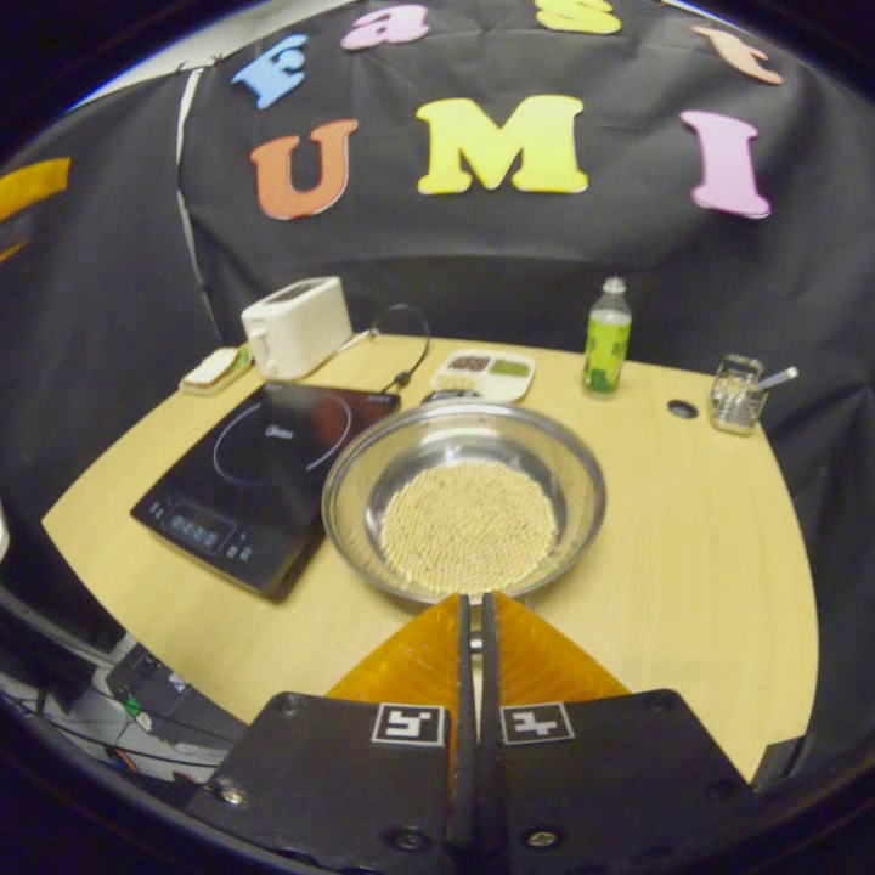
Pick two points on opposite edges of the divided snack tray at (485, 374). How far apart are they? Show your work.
Actual span ≈ 16.3 cm
Edge pixels: (437, 370), (532, 381)
Apparent span = √((532 - 437)² + (381 - 370)²) = 96 px
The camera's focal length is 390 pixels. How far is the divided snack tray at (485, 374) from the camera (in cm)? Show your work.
Depth = focal length · actual span / apparent span = 390 · 16.3 / 96 = 66.2 cm
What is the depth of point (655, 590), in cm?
33.2
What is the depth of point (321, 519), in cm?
37.4
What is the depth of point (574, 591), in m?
0.341
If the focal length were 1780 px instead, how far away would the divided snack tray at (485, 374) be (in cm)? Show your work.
Depth = focal length · actual span / apparent span = 1780 · 16.3 / 96 = 302.2 cm
